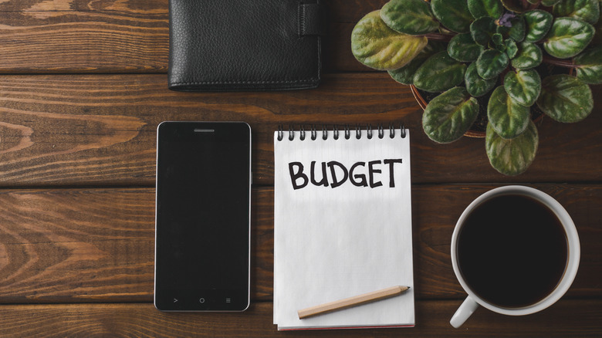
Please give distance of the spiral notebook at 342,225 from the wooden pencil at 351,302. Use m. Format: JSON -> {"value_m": 0.058}
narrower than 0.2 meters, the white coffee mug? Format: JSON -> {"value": true}
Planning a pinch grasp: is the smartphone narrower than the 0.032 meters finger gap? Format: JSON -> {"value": false}
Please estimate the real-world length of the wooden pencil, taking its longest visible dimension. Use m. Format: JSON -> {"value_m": 0.087}
